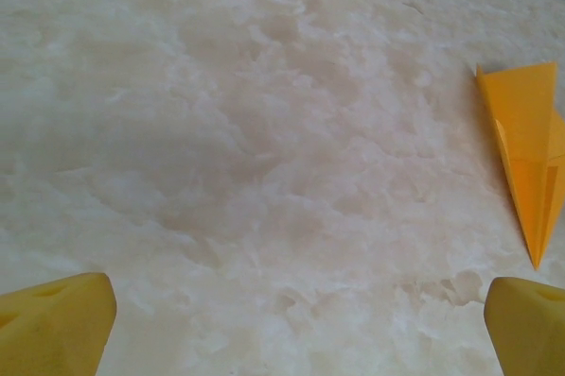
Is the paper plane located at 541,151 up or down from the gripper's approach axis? down
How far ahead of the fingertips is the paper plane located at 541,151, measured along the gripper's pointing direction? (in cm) roughly 23.5 cm
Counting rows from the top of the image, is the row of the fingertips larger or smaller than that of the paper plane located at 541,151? larger
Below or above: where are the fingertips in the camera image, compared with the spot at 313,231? below
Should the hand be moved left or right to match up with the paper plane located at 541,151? right
